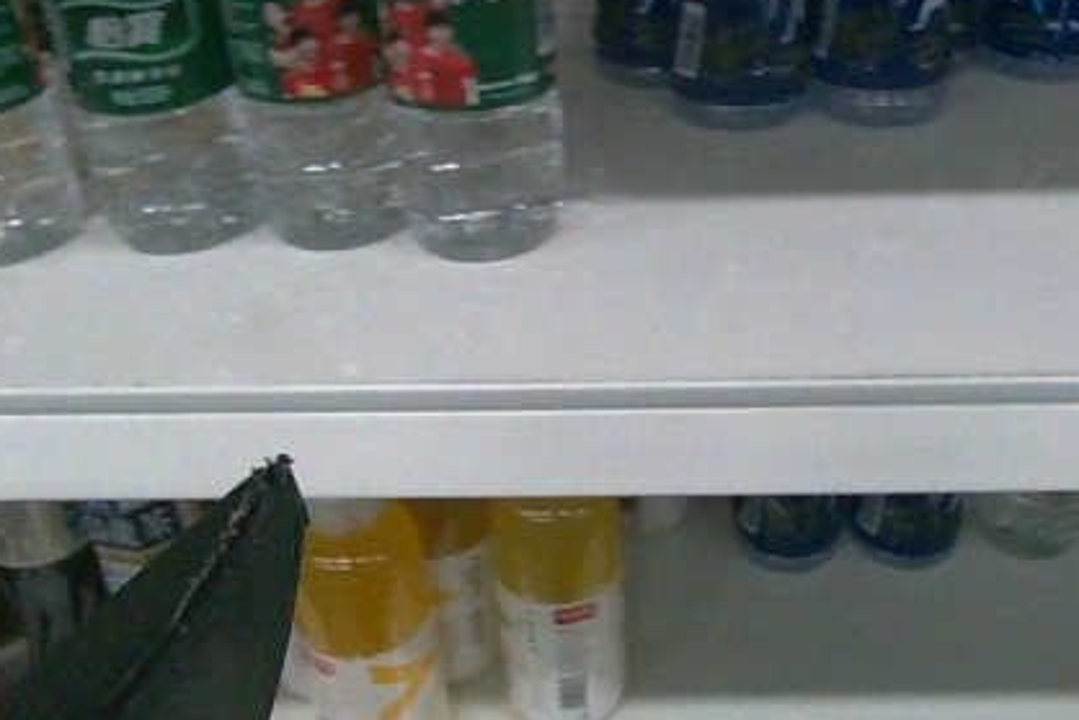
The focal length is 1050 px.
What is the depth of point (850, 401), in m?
0.33
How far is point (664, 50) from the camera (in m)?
0.55
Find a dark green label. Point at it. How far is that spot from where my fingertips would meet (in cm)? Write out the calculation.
Where the fingertips would meet: at (716, 514), depth ≈ 10.0 cm
Dark green label: at (135, 24), depth ≈ 36.5 cm
Forward = object depth - fingertip depth = 36.5 - 10.0 = 26.5 cm
Right of the fingertips ≈ -18.1 cm
Down from the fingertips ≈ -11.2 cm
Distance = √(forward² + right² + down²) = √(26.5² + (-18.1)² + (-11.2)²) = 34.0 cm
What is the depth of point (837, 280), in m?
0.39
